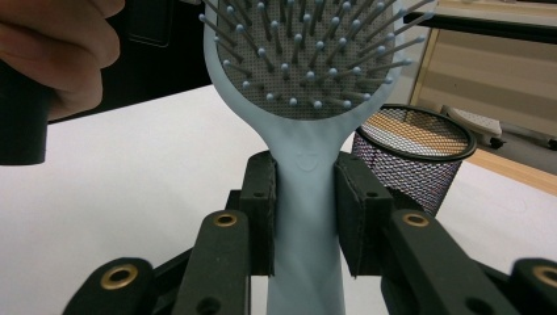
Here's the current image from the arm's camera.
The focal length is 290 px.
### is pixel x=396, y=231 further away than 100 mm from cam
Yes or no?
no

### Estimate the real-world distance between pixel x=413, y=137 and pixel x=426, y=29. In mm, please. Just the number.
1234

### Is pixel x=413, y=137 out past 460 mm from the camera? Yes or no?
no

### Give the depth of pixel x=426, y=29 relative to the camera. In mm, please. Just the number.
1230

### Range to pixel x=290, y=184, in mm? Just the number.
94

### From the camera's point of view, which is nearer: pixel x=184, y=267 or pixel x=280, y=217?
pixel x=184, y=267

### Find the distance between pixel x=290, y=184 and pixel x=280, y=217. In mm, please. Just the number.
11

